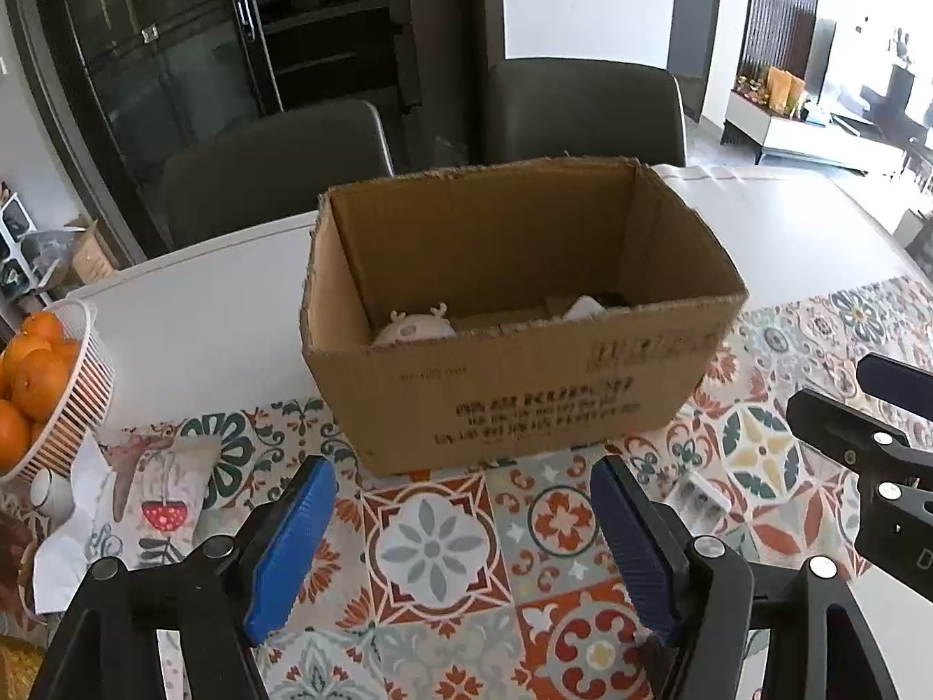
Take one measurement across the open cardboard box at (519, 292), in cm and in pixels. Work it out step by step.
Physical span ≈ 20.4 cm
Edges: (502, 164), (542, 452)
Span in pixels = √((542 - 502)² + (452 - 164)²) = 291 px
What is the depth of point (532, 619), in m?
0.236
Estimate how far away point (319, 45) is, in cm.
232.0
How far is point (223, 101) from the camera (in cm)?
108.8
